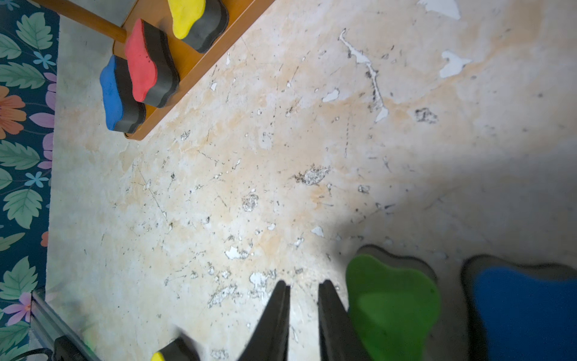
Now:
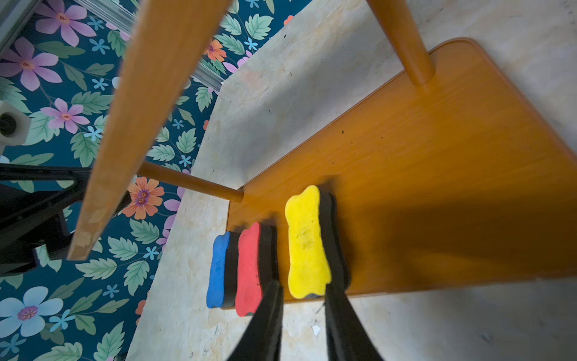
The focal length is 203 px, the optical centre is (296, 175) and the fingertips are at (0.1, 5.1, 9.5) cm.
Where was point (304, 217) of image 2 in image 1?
out of view
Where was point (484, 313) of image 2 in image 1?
out of view
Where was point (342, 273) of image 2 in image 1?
[219, 9]
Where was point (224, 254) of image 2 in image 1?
[114, 74]
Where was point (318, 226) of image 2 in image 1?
out of view
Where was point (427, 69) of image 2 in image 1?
out of view
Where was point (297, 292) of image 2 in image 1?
[181, 31]
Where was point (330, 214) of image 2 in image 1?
out of view
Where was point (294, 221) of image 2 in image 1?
out of view
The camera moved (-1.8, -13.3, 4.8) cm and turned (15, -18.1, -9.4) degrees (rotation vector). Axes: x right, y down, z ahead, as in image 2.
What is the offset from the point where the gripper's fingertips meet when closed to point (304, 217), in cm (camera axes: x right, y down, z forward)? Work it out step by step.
Match in image 1: out of view, so can't triangulate
Depth by eye ≈ 15.0 cm
Right of the camera ≈ 0.6 cm
Down from the camera ≈ 2.9 cm
From the fingertips = (right, down, depth) - fingertips = (0.6, 2.9, 15.0) - (0.1, 5.1, 9.5) = (0.5, -2.2, 5.5) cm
Would closing now pinch that exact spot? no
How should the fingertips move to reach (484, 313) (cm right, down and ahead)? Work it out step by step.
Match in image 1: out of view, so can't triangulate
Depth by eye ≈ 9.2 cm
Right of the camera ≈ 8.6 cm
Down from the camera ≈ 5.9 cm
From the fingertips = (right, down, depth) - fingertips = (8.6, 5.9, 9.2) - (0.1, 5.1, 9.5) = (8.5, 0.8, -0.3) cm
Would closing now pinch that exact spot? no
